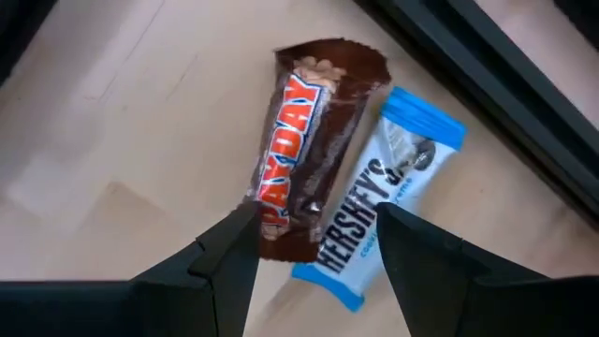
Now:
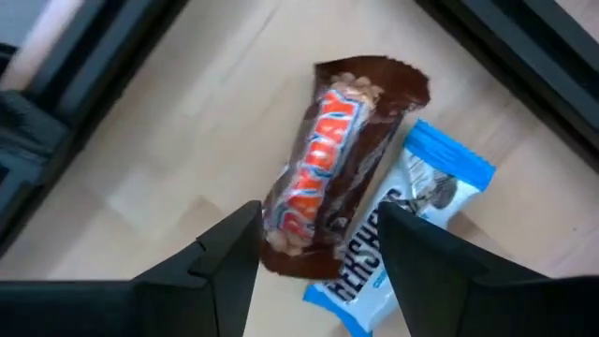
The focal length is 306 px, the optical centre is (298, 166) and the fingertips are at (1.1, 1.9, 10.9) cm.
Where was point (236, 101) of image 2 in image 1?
[144, 79]
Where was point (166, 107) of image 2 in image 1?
[65, 87]
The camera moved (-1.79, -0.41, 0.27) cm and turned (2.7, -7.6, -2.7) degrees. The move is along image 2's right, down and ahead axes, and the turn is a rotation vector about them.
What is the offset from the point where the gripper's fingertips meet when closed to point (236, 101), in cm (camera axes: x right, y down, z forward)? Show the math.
Match in image 1: (144, 79)
Lens distortion: small
Without the rotation = (144, 79) rotated by (-2.7, 7.6, 2.7) degrees = (197, 93)
Shift in x = 197 - 236 = -39 px
Pixels from centre = 197 - 298 = -101 px
Depth = (focal length * move right - pixels from centre * move ahead) / shift = (306 * (-1.79) - (-101) * 0.27) / (-39) = (-547.74 - (-27.27)) / (-39) = -520.47 / (-39) = 13.3 cm
Right of the camera = (x - centre x) * depth / focal length = (236 - 298) * 13.3 / 306 = -2.7 cm
Down from the camera = (y - centre y) * depth / focal length = (101 - 166) * 13.3 / 306 = -2.8 cm
Offset = (right, down, depth) - fingertips = (-2.7, -2.8, 13.3) - (1.1, 1.9, 10.9) = (-3.8, -4.7, 2.4) cm
Between the fingers? no
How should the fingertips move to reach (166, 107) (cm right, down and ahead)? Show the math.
Match in image 1: (65, 87)
Lens distortion: small
Without the rotation = (65, 87) rotated by (-2.7, 7.6, 2.7) degrees = (129, 99)
Shift in x = 129 - 166 = -37 px
Pixels from centre = 129 - 298 = -169 px
Depth = (focal length * move right - pixels from centre * move ahead) / shift = (306 * (-1.79) - (-169) * 0.27) / (-37) = (-547.74 - (-45.63)) / (-37) = -502.11 / (-37) = 13.6 cm
Right of the camera = (x - centre x) * depth / focal length = (166 - 298) * 13.6 / 306 = -5.9 cm
Down from the camera = (y - centre y) * depth / focal length = (107 - 166) * 13.6 / 306 = -2.6 cm
Offset = (right, down, depth) - fingertips = (-5.9, -2.6, 13.6) - (1.1, 1.9, 10.9) = (-7.0, -4.5, 2.7) cm
Between the fingers? no
